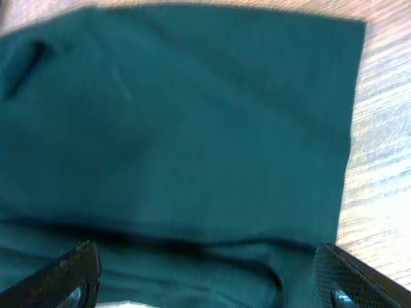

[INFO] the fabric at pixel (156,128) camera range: 9.2 inches.
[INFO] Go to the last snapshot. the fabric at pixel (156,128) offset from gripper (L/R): Left by 1.9 inches.
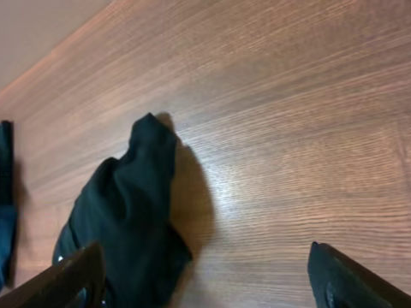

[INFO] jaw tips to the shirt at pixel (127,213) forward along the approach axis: 6.1 inches.
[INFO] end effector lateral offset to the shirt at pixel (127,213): Left by 3.4 inches.
